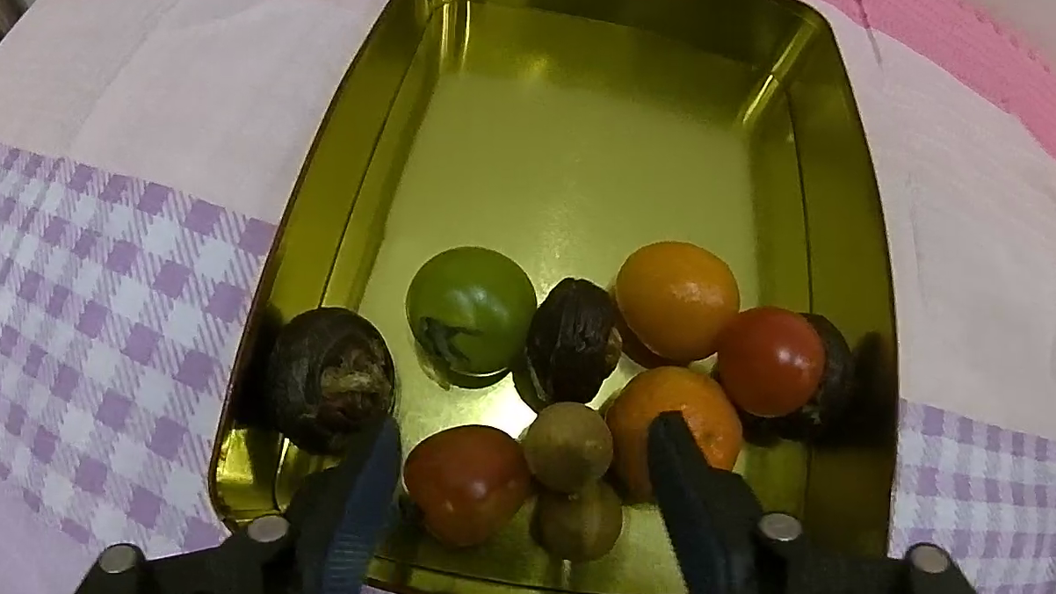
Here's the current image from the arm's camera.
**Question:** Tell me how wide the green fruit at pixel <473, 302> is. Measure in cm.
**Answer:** 3.5 cm.

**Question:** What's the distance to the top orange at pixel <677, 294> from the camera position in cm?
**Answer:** 15.3 cm.

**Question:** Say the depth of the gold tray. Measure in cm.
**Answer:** 21.5 cm.

